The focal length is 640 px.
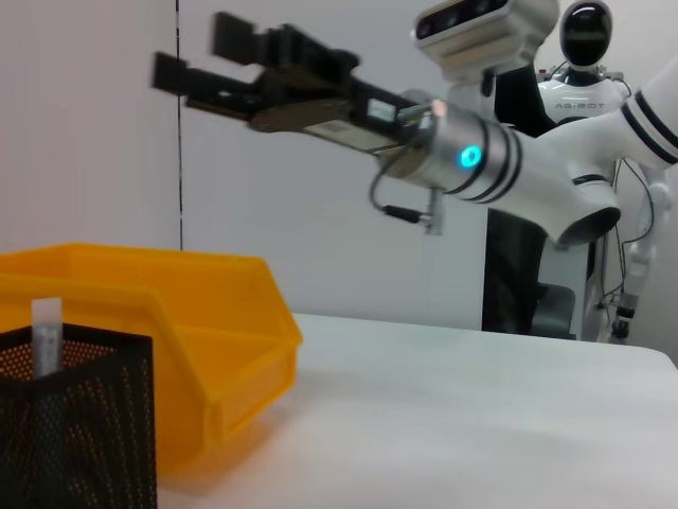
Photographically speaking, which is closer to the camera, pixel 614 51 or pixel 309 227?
pixel 309 227

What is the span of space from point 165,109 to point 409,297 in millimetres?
385

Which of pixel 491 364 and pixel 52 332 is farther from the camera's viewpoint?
pixel 491 364

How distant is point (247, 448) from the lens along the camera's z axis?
445 mm

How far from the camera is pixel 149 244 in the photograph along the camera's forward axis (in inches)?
31.69

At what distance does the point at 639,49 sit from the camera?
232.0cm

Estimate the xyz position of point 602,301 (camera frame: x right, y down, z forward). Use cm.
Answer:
(98.6, 16.3, 237.6)

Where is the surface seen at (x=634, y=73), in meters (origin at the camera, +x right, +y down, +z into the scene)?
(1.082, -0.658, 2.337)

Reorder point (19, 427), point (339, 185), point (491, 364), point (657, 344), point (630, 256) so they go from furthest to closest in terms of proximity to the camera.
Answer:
point (657, 344)
point (630, 256)
point (339, 185)
point (491, 364)
point (19, 427)

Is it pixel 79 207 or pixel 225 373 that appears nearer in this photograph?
pixel 225 373

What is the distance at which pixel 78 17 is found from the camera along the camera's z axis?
661 millimetres

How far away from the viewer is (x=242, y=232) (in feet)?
2.773

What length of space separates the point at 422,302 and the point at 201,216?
310 millimetres

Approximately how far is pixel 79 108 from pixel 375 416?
0.436 meters

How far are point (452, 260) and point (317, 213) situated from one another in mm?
178

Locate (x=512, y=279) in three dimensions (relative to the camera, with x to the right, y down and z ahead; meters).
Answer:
(0.410, 0.051, 1.471)

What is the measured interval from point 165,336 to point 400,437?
0.193 meters

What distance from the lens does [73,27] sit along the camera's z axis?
2.145 ft

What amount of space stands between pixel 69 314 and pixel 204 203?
0.466 m

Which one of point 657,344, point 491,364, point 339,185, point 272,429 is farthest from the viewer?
point 657,344

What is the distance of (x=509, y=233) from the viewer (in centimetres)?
152.7

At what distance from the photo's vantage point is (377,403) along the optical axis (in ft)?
1.741

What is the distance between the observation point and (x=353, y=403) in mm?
530
